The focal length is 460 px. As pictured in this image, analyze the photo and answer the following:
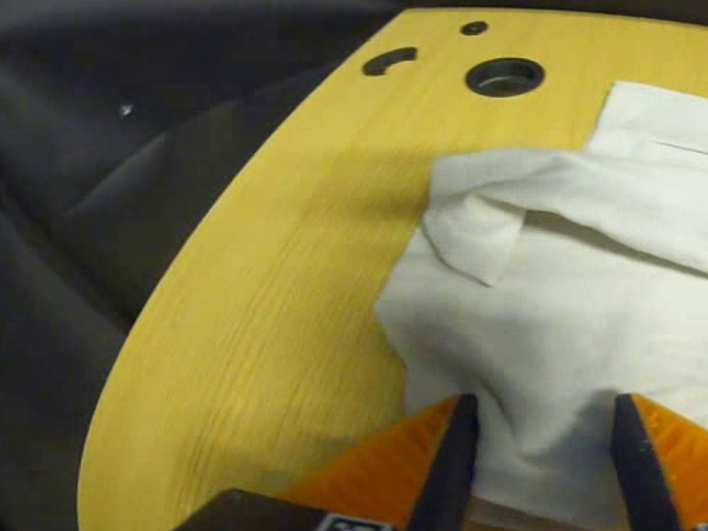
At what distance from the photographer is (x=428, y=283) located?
0.580 feet

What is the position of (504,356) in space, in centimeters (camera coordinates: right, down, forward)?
(5.0, 3.6, 14.7)

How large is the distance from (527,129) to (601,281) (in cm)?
12.0

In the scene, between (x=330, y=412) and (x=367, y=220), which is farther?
(x=367, y=220)

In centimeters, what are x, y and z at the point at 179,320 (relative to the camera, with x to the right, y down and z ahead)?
(-9.8, 3.4, 23.3)

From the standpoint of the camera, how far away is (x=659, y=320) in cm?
13.2

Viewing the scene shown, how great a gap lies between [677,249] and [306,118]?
255mm

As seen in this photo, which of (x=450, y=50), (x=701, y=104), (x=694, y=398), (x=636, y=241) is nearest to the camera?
(x=694, y=398)

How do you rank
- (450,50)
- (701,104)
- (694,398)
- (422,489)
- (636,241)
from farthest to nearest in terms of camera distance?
(450,50)
(701,104)
(636,241)
(694,398)
(422,489)

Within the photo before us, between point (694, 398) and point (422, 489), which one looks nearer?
point (422, 489)

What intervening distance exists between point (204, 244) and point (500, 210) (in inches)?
6.83

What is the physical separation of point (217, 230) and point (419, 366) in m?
0.159

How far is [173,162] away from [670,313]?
0.480 m

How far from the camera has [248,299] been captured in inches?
8.72

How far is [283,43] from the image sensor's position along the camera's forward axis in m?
0.382

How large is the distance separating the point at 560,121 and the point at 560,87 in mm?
40

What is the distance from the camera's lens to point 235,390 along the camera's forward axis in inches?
7.69

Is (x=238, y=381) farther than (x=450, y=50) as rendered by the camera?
No

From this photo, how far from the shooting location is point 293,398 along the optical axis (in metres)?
0.182

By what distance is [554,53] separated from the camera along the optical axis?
260 mm

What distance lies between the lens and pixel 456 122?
0.808 ft

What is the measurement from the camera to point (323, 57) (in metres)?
0.396

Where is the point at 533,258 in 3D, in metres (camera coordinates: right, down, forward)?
(0.069, -0.003, 0.165)
